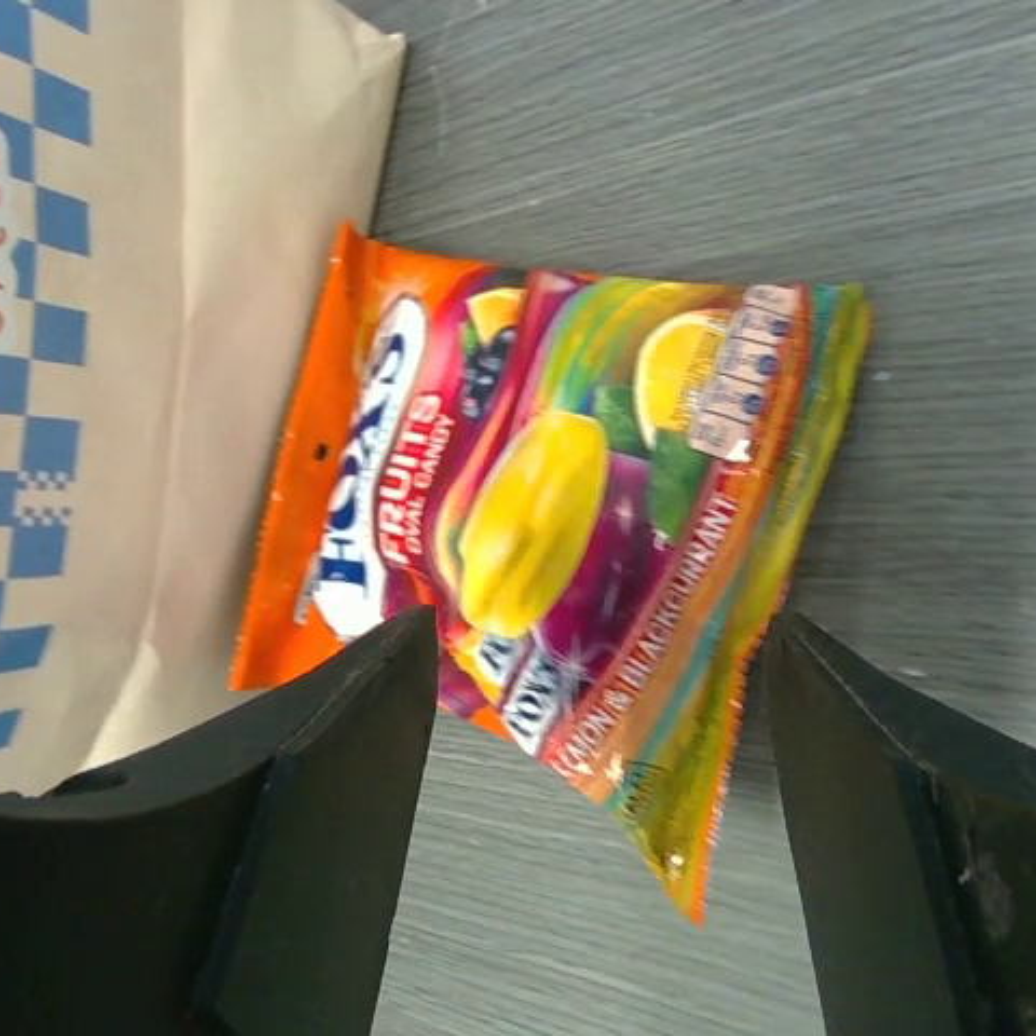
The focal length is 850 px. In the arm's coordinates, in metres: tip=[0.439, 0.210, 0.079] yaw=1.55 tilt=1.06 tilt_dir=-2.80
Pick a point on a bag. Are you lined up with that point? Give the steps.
Bag: pixel (154, 162)
Going straight down, the gripper lands at: (667, 625)
Offset right in the image ≈ -0.107 m
Offset up in the image ≈ 0.106 m
Image right, in the arm's axes = (cos(yaw), sin(yaw)) = (cos(1.55), sin(1.55)) = (0.021, 1.000)
Image up, in the arm's axes = (-sin(yaw), cos(yaw)) = (-1.000, 0.021)
Move = offset right × image right + offset up × image up = -0.107 × (0.021, 1.000) + 0.106 × (-1.000, 0.021) = (-0.108, -0.105) m
Goal = tip + move = (0.439, 0.210) + (-0.108, -0.105) = (0.331, 0.105) m
Distance to move = √((-0.108)² + (-0.105)²) = 0.151 m
Lined up (within 0.02 m)? 0.151 ≥ 0.02, so no
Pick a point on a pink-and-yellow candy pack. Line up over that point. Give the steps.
Pink-and-yellow candy pack: pixel (575, 462)
Going straight down, the gripper lands at: (667, 625)
Offset right in the image ≈ -0.021 m
Offset up in the image ≈ 0.034 m
Image right, in the arm's axes = (cos(yaw), sin(yaw)) = (cos(1.55), sin(1.55)) = (0.021, 1.000)
Image up, in the arm's axes = (-sin(yaw), cos(yaw)) = (-1.000, 0.021)
Move = offset right × image right + offset up × image up = -0.021 × (0.021, 1.000) + 0.034 × (-1.000, 0.021) = (-0.034, -0.020) m
Goal = tip + move = (0.439, 0.210) + (-0.034, -0.020) = (0.405, 0.190) m
Distance to move = √((-0.034)² + (-0.020)²) = 0.039 m
Lined up before the move (within 0.02 m)? 0.039 ≥ 0.02, so no
